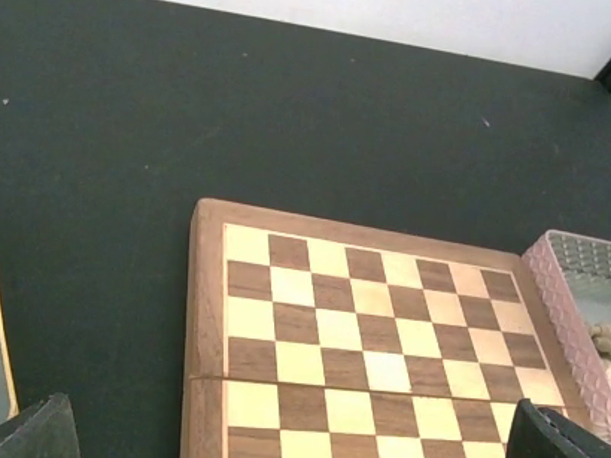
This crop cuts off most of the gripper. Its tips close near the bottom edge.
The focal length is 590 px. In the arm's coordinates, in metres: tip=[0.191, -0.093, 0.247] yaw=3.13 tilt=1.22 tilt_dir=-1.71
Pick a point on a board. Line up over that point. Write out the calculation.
Board: pixel (364, 361)
Going straight down, the gripper lands: below the image
Offset right in the image ≈ 0.124 m
Offset up in the image ≈ 0.158 m
Image right, in the arm's axes = (cos(yaw), sin(yaw)) = (cos(3.13), sin(3.13)) = (-1.000, 0.012)
Image up, in the arm's axes = (-sin(yaw), cos(yaw)) = (-0.012, -1.000)
Move = offset right × image right + offset up × image up = 0.124 × (-1.000, 0.012) + 0.158 × (-0.012, -1.000) = (-0.126, -0.157) m
Goal = tip + move = (0.191, -0.093) + (-0.126, -0.157) = (0.065, -0.250) m
Length of the move = √((-0.126)² + (-0.157)²) = 0.201 m
Lined up before the move (within 0.02 m)? 0.201 ≥ 0.02, so no
